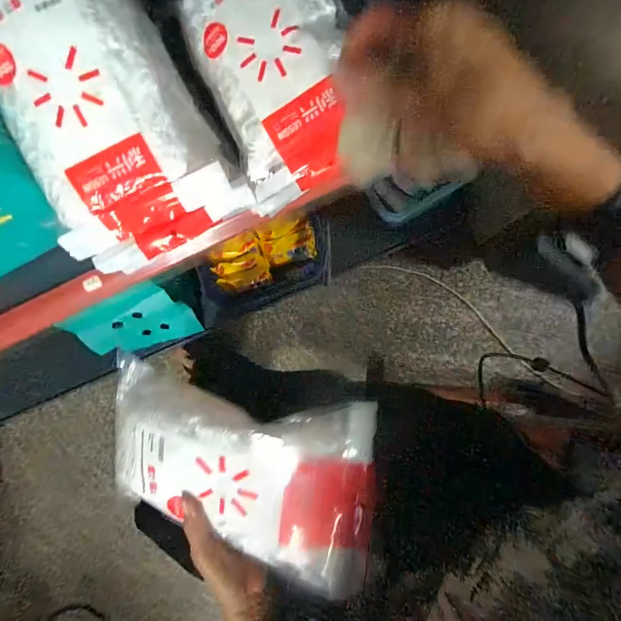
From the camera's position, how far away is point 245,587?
1.215 feet

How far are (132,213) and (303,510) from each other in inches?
13.31

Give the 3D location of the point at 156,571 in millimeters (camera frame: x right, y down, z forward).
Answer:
(-398, 672, 974)

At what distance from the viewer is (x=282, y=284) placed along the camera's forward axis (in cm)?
80.9

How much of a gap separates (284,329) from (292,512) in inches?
24.55

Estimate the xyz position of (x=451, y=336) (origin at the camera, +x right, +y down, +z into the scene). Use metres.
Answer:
(0.327, 0.061, 0.877)

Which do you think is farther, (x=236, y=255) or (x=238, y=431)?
(x=236, y=255)

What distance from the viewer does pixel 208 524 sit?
0.368 metres

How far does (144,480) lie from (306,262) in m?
0.530

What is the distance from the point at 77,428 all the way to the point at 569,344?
1.179m

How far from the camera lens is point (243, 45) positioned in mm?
389

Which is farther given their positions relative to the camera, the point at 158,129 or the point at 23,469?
the point at 23,469

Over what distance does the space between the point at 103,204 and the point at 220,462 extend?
0.923 ft

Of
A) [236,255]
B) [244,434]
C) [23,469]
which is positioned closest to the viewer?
[244,434]

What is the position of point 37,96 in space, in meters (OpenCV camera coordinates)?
(-0.252, -0.197, 0.349)

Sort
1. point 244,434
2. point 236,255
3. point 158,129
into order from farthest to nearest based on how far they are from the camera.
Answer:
point 236,255
point 158,129
point 244,434

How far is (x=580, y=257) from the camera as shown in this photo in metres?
0.242

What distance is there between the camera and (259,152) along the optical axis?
16.13 inches

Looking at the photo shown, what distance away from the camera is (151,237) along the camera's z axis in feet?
1.375

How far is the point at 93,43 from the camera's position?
0.343 meters

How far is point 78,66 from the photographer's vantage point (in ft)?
1.130

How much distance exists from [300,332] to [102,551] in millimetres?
761

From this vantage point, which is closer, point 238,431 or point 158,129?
point 238,431
